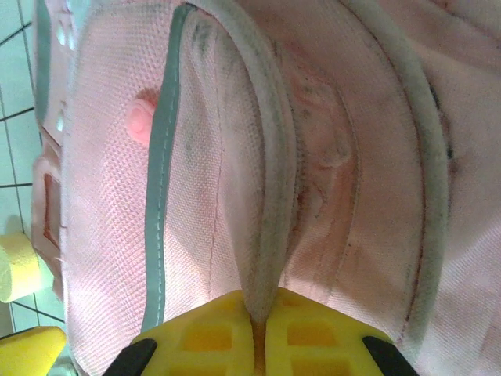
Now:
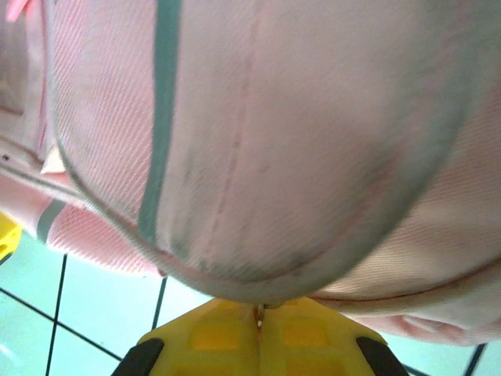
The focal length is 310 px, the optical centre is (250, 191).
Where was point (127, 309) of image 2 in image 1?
out of view
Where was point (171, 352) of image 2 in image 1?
on the gripper
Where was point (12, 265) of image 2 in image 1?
out of view
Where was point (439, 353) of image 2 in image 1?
out of view
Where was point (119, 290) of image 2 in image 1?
out of view
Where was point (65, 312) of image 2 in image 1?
out of view
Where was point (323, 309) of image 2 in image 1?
on the gripper
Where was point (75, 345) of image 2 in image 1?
out of view
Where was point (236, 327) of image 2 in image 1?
on the gripper
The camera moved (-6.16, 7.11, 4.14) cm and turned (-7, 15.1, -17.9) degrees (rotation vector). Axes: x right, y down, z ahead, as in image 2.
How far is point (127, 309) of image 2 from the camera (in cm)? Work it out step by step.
Match in image 1: out of view, so can't triangulate
Depth ~ 25.0 cm
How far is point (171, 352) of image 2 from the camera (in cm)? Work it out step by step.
Match in image 1: it moves with the camera, so can't triangulate
Depth ~ 5.9 cm
